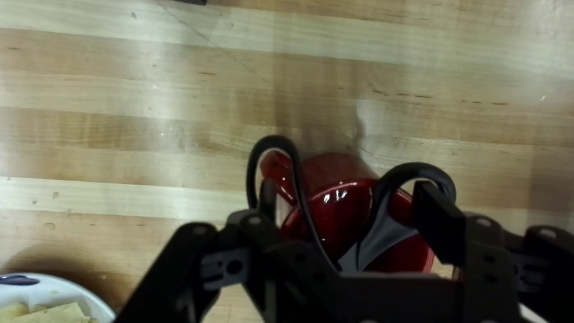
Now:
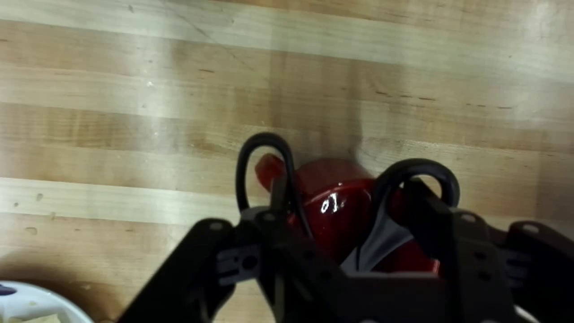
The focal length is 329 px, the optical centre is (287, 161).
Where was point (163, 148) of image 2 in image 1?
[169, 148]
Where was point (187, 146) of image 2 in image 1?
[192, 146]
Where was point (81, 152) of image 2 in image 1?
[93, 153]
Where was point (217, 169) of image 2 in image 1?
[221, 167]
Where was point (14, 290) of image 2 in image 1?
[37, 281]
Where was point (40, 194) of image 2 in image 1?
[56, 193]
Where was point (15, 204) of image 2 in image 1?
[33, 202]
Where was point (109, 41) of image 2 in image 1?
[114, 47]
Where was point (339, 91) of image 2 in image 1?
[337, 91]
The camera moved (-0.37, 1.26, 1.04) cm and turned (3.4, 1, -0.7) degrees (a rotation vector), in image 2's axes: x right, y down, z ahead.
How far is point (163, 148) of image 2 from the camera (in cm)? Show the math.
Same point in image 1: (169, 148)
Lens distortion: small
Corrected for the turn = (169, 148) rotated by (-3.4, -1, 0.7) degrees = (163, 166)
Shift in y = 166 − 148 = 18 px
Pixels from centre = 166 − 161 = 5 px
Depth = (focal length × move down − pixels from centre × move ahead) ÷ shift = (329 × 1.26 − 5 × 1.04) ÷ 18 = (414.54 − 5.2) ÷ 18 = 409.34 ÷ 18 = 22.7 cm
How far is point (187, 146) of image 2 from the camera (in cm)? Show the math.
Same point in image 1: (192, 146)
Lens distortion: small
Corrected for the turn = (192, 146) rotated by (-3.4, -1, 0.7) degrees = (186, 164)
Shift in y = 164 − 146 = 18 px
Pixels from centre = 164 − 161 = 3 px
Depth = (focal length × move down − pixels from centre × move ahead) ÷ shift = (329 × 1.26 − 3 × 1.04) ÷ 18 = (414.54 − 3.12) ÷ 18 = 411.42 ÷ 18 = 22.9 cm
